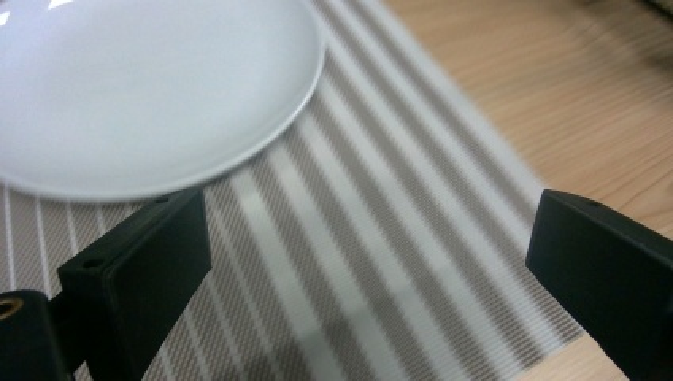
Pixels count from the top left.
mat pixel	<365, 238>
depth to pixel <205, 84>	20.7 centimetres
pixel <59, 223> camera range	16.3 centimetres
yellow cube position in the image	No yellow cube in this image
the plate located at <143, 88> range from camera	20.3 centimetres
